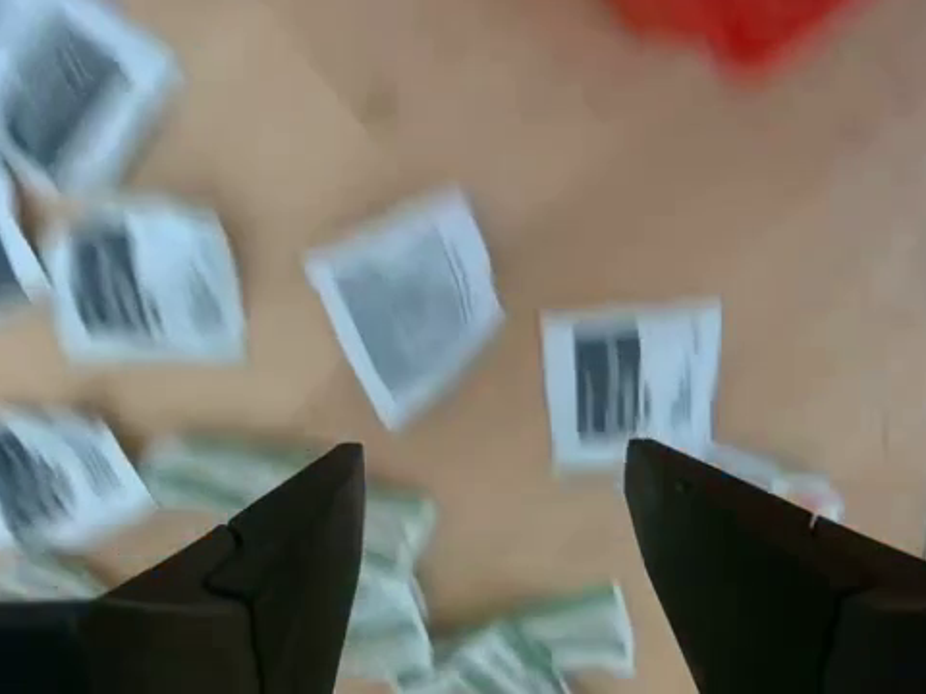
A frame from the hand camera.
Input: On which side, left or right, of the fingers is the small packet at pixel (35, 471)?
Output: In the photo, the small packet at pixel (35, 471) is found to the left of the gripper.
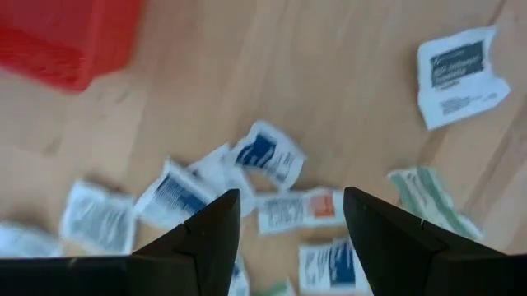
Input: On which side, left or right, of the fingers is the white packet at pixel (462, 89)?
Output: In the photo, the white packet at pixel (462, 89) is found to the right of the gripper.
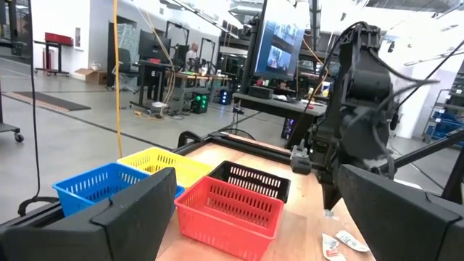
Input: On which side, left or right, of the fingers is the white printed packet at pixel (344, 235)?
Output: In the photo, the white printed packet at pixel (344, 235) is found to the right of the gripper.
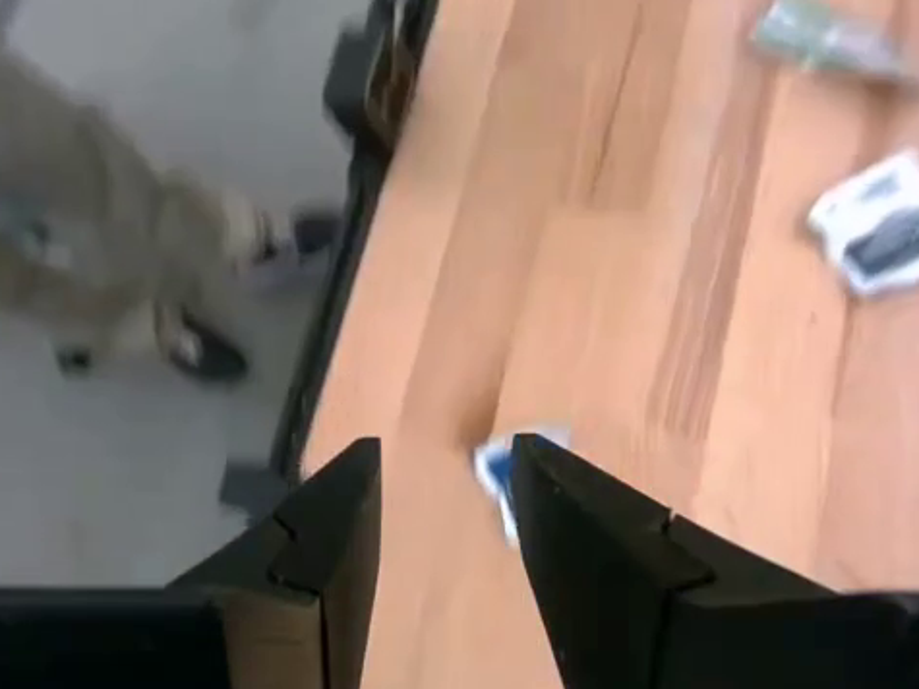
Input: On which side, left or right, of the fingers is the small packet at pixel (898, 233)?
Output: In the photo, the small packet at pixel (898, 233) is found to the right of the gripper.
